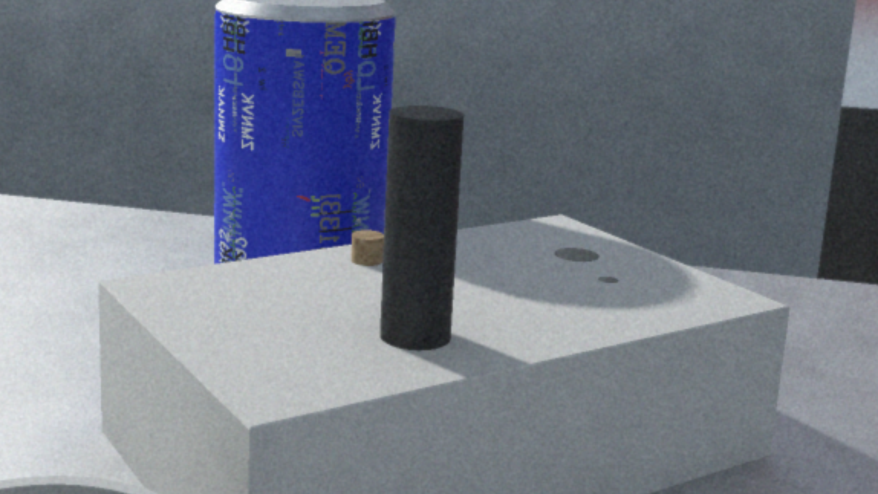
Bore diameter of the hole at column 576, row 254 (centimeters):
1.5
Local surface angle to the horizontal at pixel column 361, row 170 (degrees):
90
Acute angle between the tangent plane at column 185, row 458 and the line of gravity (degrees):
0
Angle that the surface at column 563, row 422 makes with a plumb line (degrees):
0
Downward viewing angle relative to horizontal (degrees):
18
